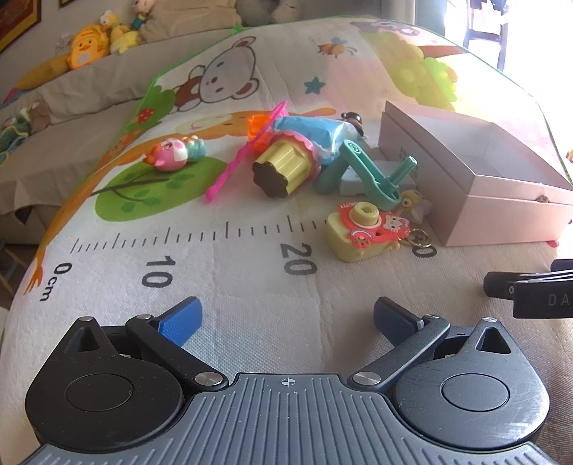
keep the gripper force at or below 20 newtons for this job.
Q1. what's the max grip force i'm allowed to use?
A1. you can use up to 20 newtons.

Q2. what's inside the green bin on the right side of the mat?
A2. the bin on the right is actually pale pinkish grey, not green, and it looks empty from here.

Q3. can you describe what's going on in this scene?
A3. a black and grey gripper is reaching over a printed mat with cartoon animals and ruler markings on it. a bunch of small colourful items are grouped near an open bin on the right. behind the mat there's a sofa with some soft toys on it.

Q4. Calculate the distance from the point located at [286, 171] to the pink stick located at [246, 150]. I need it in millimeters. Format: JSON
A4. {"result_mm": 75}

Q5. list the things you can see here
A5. printed mat, open bin, pink stick, blue packet, small colourful toys, sofa, soft toys, gripper

